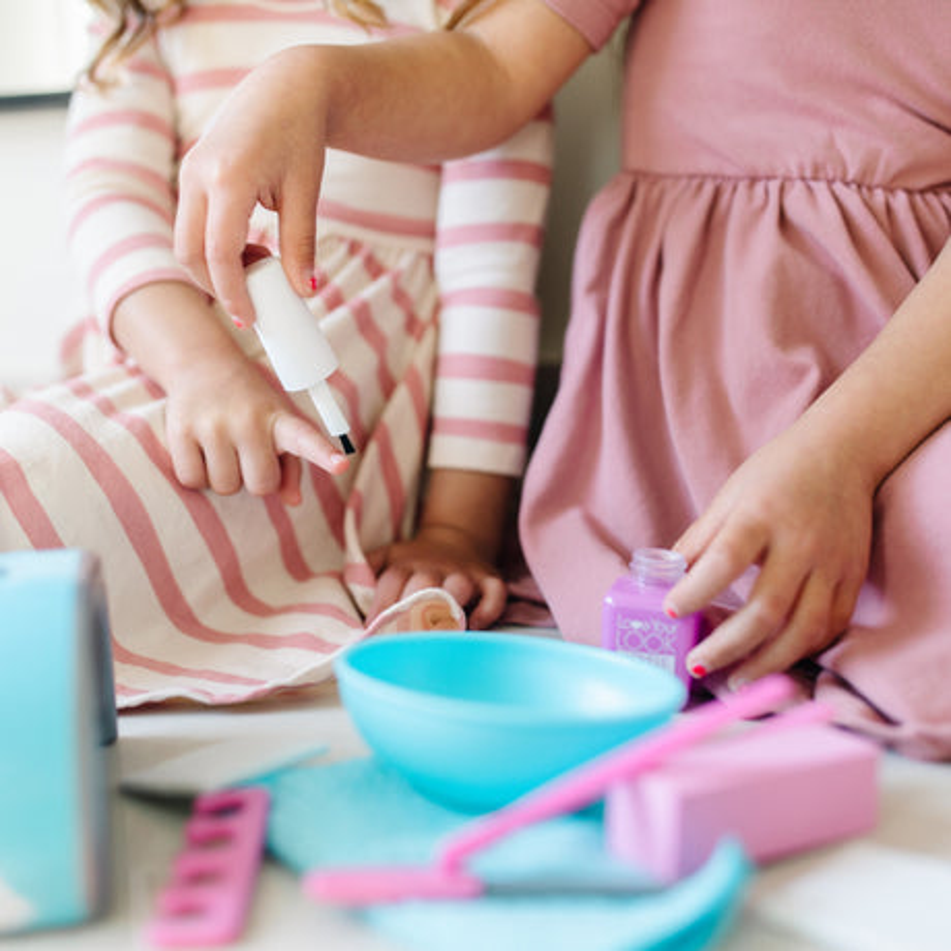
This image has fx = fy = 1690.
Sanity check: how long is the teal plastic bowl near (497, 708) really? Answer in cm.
approx. 11.0 cm
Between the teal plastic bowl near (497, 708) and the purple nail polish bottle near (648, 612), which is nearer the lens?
the teal plastic bowl
